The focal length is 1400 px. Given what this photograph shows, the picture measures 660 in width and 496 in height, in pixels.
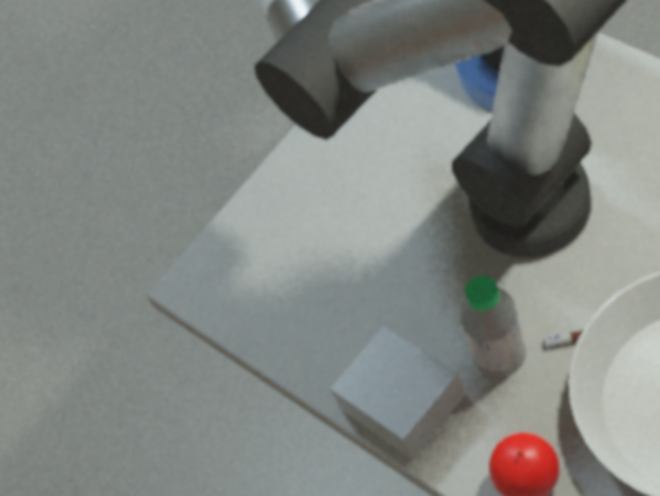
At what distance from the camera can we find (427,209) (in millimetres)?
1477

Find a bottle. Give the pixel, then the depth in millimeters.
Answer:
[492,328], 1281 millimeters

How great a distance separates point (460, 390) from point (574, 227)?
0.662 ft

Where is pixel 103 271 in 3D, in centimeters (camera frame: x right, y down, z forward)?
(-38.8, 4.1, 238.1)

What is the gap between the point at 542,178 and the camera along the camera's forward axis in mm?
1329

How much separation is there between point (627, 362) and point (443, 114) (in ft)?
1.19

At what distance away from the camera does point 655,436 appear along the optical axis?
4.228 feet

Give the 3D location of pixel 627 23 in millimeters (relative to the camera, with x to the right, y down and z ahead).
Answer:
(500, -377, 2395)

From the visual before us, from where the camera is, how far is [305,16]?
1207 millimetres

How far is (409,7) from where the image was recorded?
1123 mm

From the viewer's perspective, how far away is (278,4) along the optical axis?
48.71 inches

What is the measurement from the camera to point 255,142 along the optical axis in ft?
8.04

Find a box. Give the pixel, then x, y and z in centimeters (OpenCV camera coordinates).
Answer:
[399, 392], at (6.5, 13.6, 132.2)

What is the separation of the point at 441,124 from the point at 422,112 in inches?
1.14

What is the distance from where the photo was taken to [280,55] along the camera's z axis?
3.877ft
